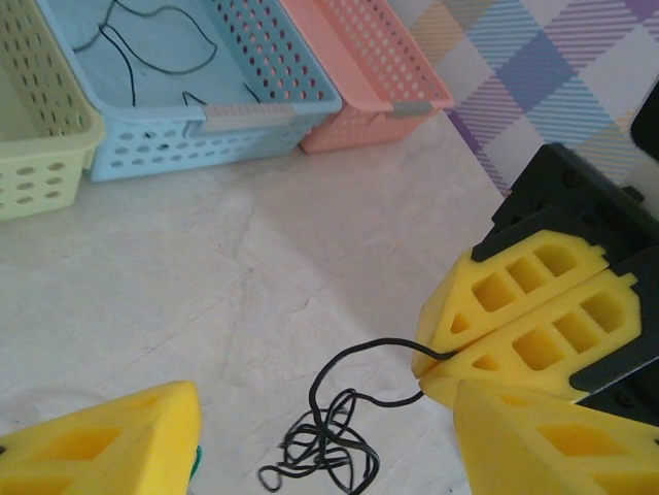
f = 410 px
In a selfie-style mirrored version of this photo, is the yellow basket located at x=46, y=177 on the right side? Yes
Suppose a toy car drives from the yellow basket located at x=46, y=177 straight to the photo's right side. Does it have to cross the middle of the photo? Yes
